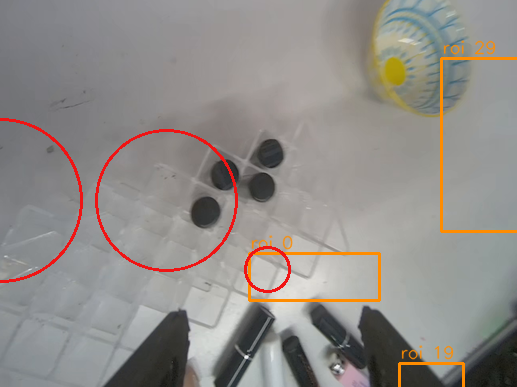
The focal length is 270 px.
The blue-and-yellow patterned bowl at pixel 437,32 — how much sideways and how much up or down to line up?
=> Right by 7.6in / up by 3.1in.
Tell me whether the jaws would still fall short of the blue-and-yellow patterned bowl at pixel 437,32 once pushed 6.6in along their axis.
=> Yes.
